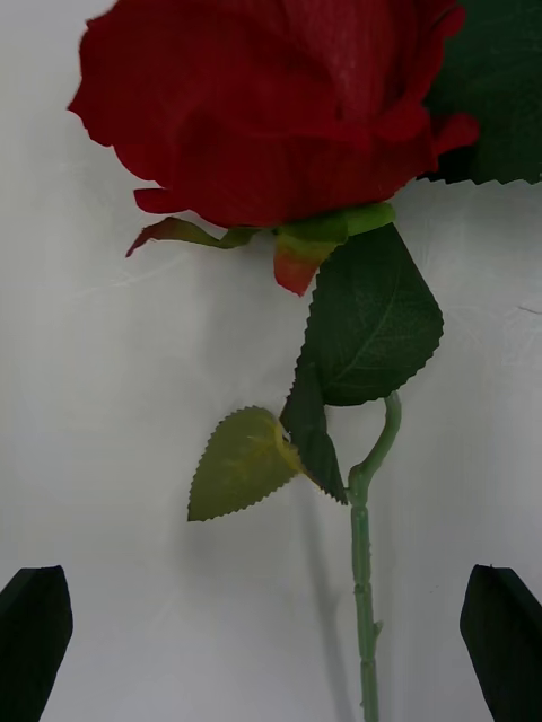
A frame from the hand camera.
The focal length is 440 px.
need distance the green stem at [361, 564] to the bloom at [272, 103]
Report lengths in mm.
Around 158 mm
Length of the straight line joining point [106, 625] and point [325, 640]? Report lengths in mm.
Around 88 mm
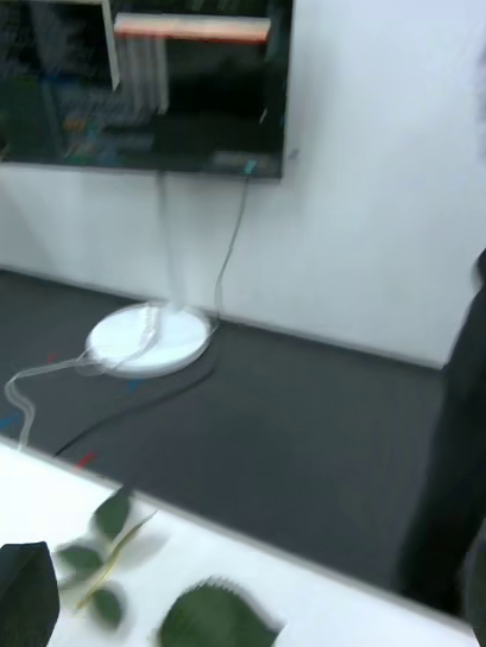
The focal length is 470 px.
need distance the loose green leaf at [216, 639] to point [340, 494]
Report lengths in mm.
Around 1079 mm
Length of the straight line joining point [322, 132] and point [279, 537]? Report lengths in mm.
Around 1331 mm
